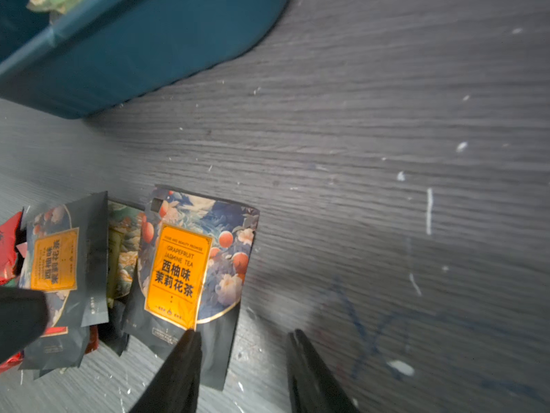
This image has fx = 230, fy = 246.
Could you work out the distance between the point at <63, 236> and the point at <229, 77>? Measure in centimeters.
14.5 centimeters
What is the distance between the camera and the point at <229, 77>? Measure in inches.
5.2 inches
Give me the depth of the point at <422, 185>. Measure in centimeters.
9.6 centimeters
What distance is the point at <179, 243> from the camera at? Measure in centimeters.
12.8 centimeters
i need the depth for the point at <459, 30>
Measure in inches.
3.8 inches
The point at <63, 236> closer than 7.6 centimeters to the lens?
no
